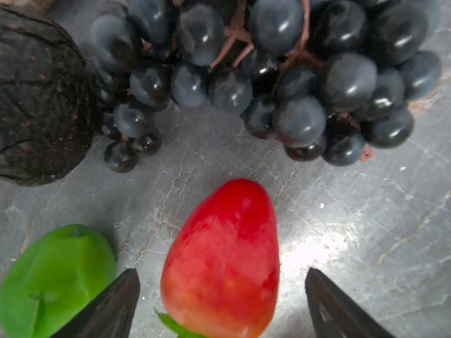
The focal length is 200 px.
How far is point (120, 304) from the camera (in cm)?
7.7
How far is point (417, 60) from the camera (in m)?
0.073
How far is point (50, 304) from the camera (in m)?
0.097
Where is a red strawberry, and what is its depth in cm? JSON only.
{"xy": [220, 278], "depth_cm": 8.2}
